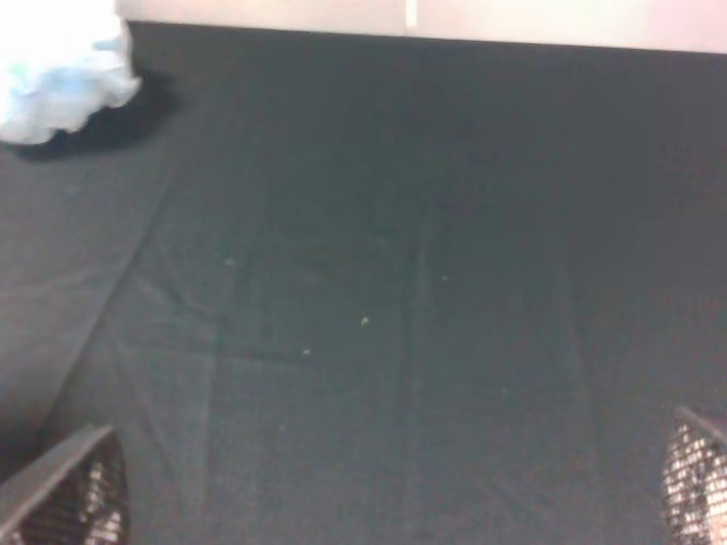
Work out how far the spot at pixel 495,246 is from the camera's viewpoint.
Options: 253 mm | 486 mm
486 mm
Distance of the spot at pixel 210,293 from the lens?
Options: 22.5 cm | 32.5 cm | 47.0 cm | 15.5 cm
47.0 cm
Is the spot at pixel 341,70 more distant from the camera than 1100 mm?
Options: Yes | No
No
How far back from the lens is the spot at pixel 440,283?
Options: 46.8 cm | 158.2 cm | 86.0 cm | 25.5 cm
46.8 cm
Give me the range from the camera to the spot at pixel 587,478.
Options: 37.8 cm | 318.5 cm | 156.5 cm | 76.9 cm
37.8 cm
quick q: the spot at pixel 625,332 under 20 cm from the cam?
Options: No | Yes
No
